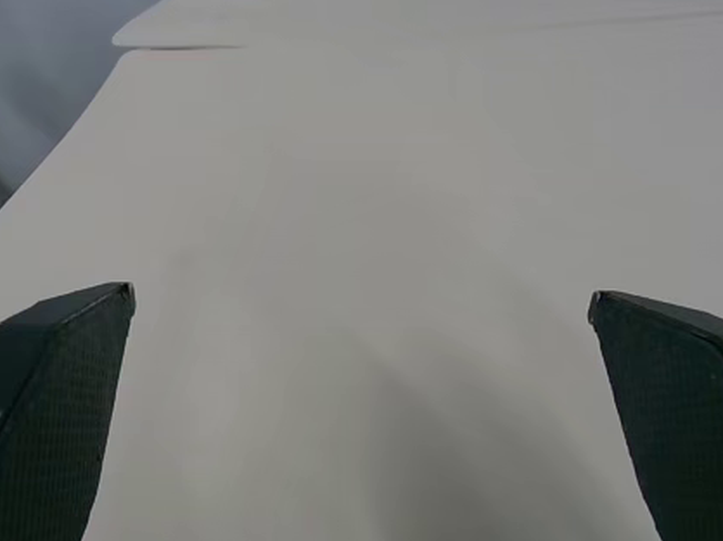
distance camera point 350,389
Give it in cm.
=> about 15.8 centimetres
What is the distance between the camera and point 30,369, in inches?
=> about 2.6 inches
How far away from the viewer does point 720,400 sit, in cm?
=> about 7.4 centimetres
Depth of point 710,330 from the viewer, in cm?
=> about 7.8 centimetres
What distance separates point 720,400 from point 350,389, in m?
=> about 0.095 metres
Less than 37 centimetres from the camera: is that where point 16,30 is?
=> no
